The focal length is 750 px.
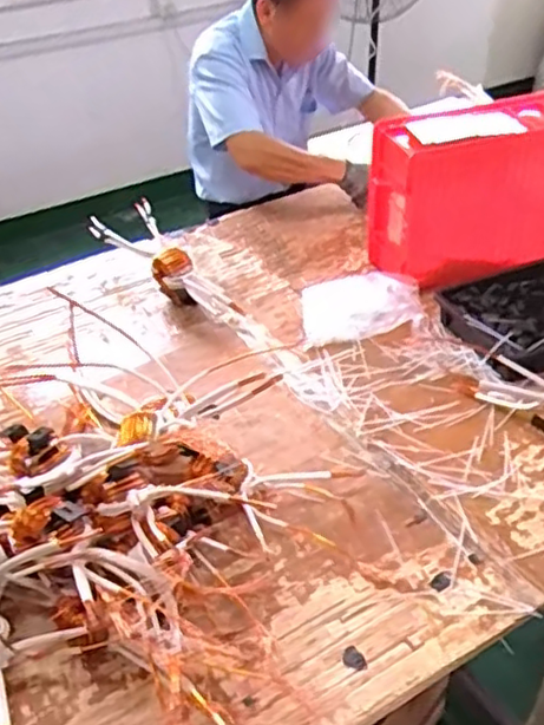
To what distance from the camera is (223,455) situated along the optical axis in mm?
1022

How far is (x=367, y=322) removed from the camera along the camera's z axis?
4.442 ft

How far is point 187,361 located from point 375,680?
2.360 feet

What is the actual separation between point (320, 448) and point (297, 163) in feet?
2.781

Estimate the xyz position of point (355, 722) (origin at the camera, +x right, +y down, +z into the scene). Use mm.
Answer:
(90, 388, 781)

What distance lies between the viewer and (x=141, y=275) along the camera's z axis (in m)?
1.579

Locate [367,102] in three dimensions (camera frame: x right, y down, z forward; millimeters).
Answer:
(252, -680, 2014)

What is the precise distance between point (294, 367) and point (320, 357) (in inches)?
2.07

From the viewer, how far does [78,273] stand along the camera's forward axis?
1.605 meters

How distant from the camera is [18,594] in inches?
36.44

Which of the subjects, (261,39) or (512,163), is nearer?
(512,163)

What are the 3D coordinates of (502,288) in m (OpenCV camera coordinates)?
(0.424, -0.135, 1.378)

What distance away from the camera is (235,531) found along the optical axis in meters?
1.018

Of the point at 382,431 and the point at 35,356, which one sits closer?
the point at 382,431

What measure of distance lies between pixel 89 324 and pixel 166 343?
176mm

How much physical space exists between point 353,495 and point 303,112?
1191 mm

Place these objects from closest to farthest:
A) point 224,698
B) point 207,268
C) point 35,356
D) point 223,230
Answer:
point 224,698 → point 35,356 → point 207,268 → point 223,230

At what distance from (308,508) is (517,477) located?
0.308m

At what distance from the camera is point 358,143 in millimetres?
2417

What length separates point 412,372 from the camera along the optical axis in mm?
1275

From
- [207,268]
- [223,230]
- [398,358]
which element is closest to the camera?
[398,358]

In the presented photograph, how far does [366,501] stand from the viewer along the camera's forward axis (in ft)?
3.390

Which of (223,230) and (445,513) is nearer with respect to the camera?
(445,513)
